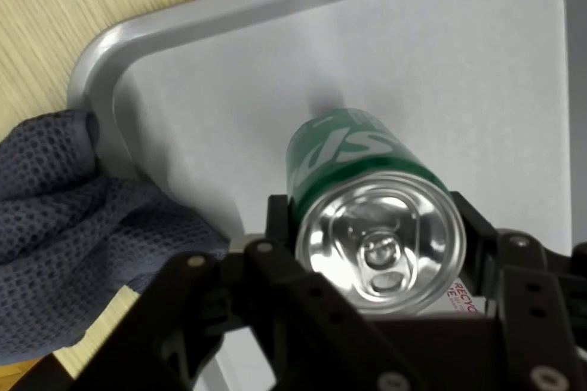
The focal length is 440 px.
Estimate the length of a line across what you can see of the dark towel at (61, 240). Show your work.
Physical span ~ 11.1 cm
Edges: (11, 132), (96, 316)
Apparent span = sqrt((96 - 11)**2 + (316 - 132)**2) = 203 px
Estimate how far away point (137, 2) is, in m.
0.24
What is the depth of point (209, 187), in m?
0.28
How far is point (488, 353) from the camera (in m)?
0.08
